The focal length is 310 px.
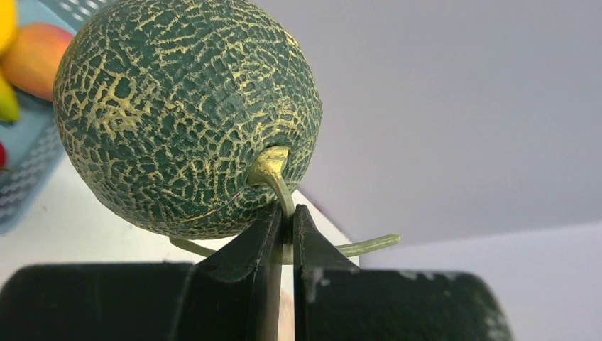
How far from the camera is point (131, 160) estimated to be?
0.103 m

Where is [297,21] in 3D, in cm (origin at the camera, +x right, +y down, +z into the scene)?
(-0.3, -22.8, 45.6)

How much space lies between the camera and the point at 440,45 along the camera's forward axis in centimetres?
46.3

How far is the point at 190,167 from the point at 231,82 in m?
0.032

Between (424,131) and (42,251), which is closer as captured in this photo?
(42,251)

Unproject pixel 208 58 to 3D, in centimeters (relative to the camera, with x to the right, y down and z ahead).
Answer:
(-3.0, -3.8, 10.2)

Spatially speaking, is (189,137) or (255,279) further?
(189,137)

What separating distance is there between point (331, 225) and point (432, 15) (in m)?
0.658

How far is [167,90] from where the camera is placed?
9.8 centimetres

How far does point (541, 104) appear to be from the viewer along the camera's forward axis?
1.753 ft

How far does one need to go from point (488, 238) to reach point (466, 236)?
0.062 metres

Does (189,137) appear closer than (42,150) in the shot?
Yes

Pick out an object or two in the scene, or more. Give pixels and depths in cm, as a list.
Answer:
- green netted melon (186,114): 10.0 cm
- peach-coloured fruit (35,57): 28.6 cm

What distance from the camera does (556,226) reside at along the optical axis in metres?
0.884

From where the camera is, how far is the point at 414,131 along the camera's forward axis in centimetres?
61.9

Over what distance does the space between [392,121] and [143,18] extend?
55.6 cm

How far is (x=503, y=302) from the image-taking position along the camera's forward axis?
0.851 meters

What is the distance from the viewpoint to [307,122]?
12.9 centimetres
